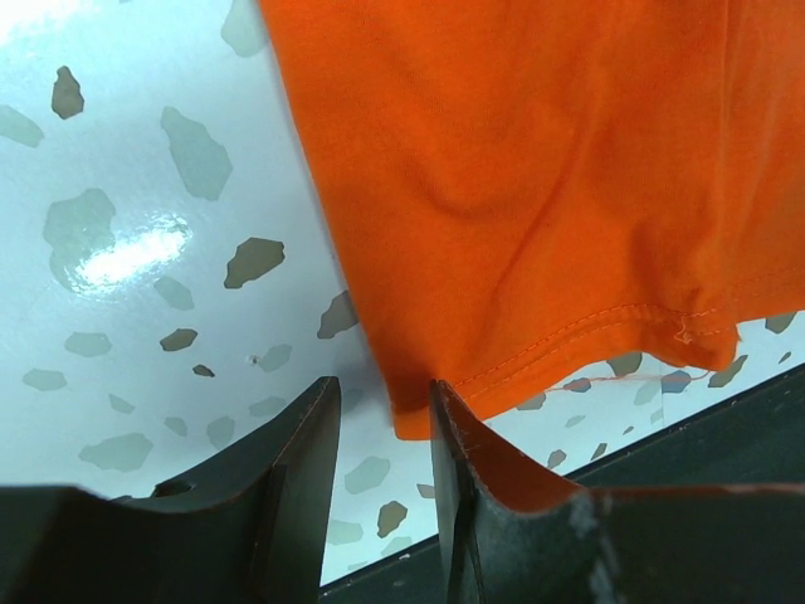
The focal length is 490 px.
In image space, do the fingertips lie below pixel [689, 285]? yes
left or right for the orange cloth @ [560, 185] right
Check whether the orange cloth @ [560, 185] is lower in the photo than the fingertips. no
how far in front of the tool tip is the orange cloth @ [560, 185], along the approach 3.8cm
